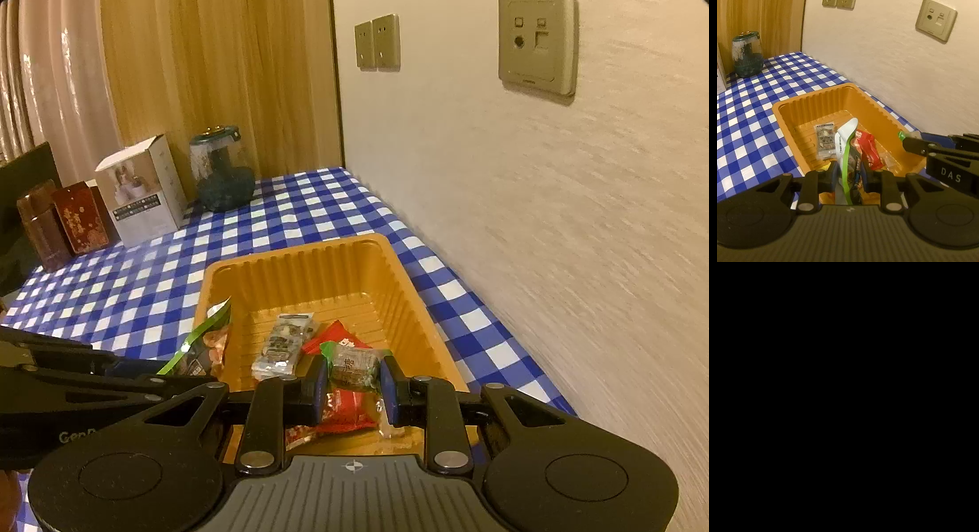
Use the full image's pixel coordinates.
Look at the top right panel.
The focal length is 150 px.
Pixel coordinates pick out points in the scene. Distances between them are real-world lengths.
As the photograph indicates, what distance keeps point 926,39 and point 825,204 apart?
0.367 meters

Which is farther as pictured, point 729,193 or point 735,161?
point 735,161

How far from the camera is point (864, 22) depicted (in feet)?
1.154

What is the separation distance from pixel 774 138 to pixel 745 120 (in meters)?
0.111

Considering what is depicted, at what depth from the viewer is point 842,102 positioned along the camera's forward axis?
0.383 m

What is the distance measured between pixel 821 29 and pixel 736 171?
56.0 centimetres

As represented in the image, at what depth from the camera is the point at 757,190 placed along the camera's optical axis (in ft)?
0.222

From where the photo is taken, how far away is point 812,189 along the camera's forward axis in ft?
0.250

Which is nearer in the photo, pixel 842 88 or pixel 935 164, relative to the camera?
pixel 935 164

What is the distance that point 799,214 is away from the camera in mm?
56

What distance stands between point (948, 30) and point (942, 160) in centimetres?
29.9

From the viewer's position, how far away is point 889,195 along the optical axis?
70 mm

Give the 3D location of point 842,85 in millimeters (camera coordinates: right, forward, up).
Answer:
(-16, 364, 114)

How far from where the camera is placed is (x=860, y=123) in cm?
37.2

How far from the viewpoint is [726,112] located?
32.3 cm

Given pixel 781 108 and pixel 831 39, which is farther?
pixel 831 39

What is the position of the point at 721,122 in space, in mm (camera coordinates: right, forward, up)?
(-344, 299, 19)
